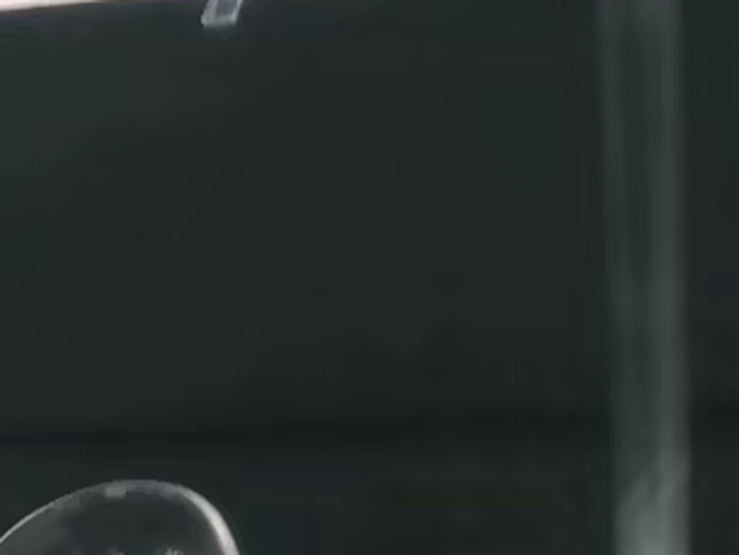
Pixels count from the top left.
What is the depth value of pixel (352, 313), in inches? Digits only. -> 22
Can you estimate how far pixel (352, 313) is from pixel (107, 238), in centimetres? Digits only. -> 13
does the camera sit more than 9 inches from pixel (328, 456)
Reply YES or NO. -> YES.
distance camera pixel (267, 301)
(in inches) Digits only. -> 23
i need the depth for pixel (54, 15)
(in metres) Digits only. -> 0.81
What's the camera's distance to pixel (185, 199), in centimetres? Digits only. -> 65
